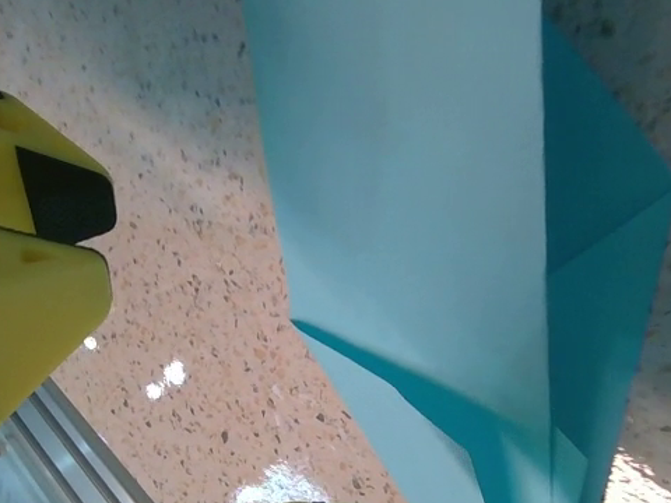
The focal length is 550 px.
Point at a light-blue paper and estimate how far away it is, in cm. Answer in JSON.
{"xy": [499, 403], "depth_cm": 12.3}
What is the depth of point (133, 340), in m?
0.23
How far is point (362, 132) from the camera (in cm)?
14.4
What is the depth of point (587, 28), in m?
0.11
